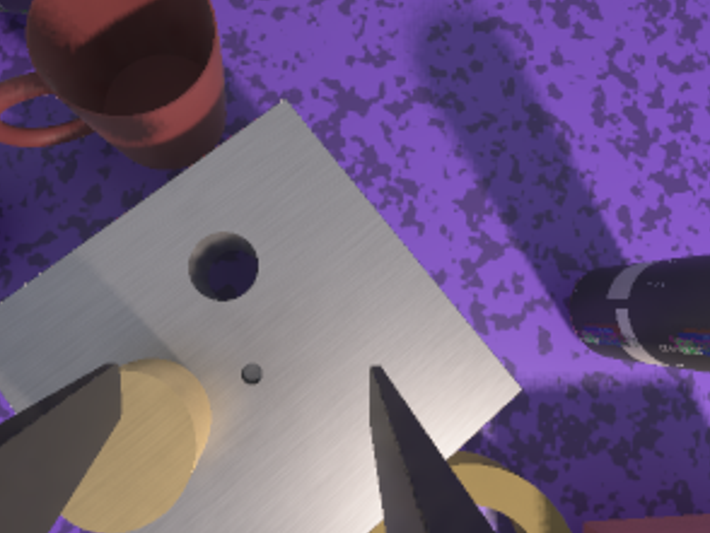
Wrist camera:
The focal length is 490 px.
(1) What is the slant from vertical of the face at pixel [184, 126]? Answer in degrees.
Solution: 2
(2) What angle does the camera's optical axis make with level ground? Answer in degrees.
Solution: 79
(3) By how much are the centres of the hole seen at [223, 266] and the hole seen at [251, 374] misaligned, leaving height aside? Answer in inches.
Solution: 2
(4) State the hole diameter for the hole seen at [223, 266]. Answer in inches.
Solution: 1
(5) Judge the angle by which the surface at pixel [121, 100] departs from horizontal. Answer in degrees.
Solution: 1
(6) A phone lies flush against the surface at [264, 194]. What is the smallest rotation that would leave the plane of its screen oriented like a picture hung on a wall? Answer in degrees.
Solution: 90
